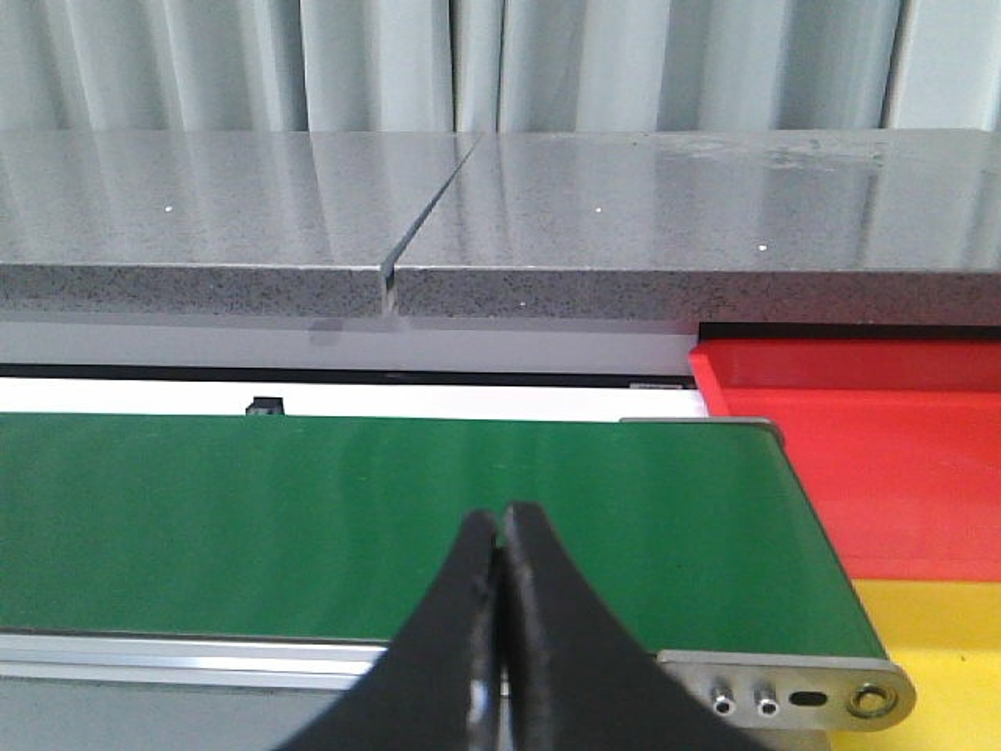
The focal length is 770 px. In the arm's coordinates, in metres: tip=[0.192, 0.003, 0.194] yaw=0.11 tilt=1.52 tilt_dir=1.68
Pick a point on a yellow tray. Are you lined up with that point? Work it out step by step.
Yellow tray: pixel (940, 626)
Spot straight below the gripper: below the image
Error right in the image ~ 0.185 m
Error up in the image ~ 0.173 m
Image right, in the arm's axes = (cos(yaw), sin(yaw)) = (cos(0.11), sin(0.11)) = (0.994, 0.110)
Image up, in the arm's axes = (-sin(yaw), cos(yaw)) = (-0.110, 0.994)
Move = error right * image right + error up * image up = 0.185 * (0.994, 0.110) + 0.173 * (-0.110, 0.994) = (0.165, 0.192) m
Goal = tip + move = (0.192, 0.003) + (0.165, 0.192) = (0.357, 0.195) m
Length of the move = sqrt(0.165**2 + 0.192**2) = 0.253 m
Lined up (within 0.02 m)? 0.253 >= 0.02, so no
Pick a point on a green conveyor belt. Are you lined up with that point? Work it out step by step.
Green conveyor belt: pixel (310, 528)
Spot straight below the gripper: below the image
Error right in the image ~ -0.084 m
Error up in the image ~ 0.169 m
Image right, in the arm's axes = (cos(yaw), sin(yaw)) = (cos(0.11), sin(0.11)) = (0.994, 0.110)
Image up, in the arm's axes = (-sin(yaw), cos(yaw)) = (-0.110, 0.994)
Move = error right * image right + error up * image up = -0.084 * (0.994, 0.110) + 0.169 * (-0.110, 0.994) = (-0.102, 0.159) m
Goal = tip + move = (0.192, 0.003) + (-0.102, 0.159) = (0.090, 0.162) m
Length of the move = sqrt((-0.102)**2 + 0.159**2) = 0.189 m
Lined up (within 0.02 m)? 0.189 >= 0.02, so no
